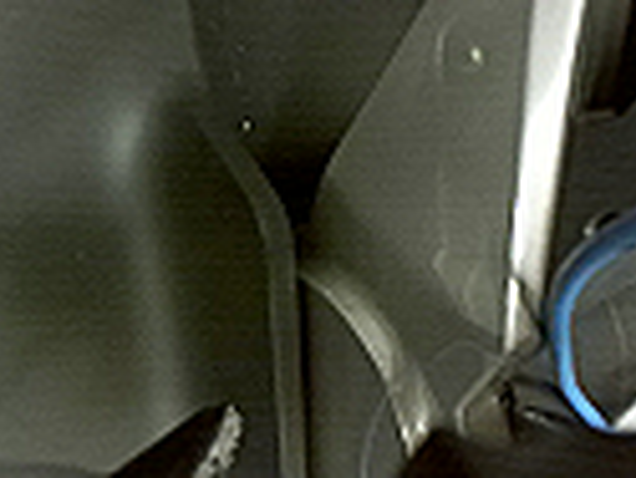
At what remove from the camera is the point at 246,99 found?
204mm

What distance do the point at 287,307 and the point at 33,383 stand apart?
0.088 m

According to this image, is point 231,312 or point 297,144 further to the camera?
point 297,144

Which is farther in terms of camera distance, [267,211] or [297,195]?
[297,195]

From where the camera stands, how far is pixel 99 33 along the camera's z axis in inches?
5.70

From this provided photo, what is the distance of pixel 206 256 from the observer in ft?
0.498

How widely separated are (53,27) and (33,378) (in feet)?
0.368

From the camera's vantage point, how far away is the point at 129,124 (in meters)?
0.151

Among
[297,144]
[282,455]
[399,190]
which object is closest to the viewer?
[399,190]

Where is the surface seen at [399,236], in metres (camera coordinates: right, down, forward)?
(0.023, -0.001, 0.131)

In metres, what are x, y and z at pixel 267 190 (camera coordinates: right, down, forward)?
(-0.016, -0.015, 0.142)

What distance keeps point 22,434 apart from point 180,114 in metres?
0.119

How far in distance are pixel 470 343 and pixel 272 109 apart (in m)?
0.139

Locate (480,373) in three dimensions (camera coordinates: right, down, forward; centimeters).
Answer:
(4.3, 3.6, 12.3)

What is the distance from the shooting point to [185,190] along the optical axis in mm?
151

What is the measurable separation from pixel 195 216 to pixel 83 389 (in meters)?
0.072

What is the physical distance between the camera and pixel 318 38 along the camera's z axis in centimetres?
22.1

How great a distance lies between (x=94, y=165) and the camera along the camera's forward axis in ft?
0.481

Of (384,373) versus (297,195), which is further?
(297,195)

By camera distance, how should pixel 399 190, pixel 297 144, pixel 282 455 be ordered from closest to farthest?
pixel 399 190
pixel 282 455
pixel 297 144

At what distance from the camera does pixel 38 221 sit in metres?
0.139

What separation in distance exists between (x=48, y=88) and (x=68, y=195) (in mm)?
34

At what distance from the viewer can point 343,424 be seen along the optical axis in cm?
14.9
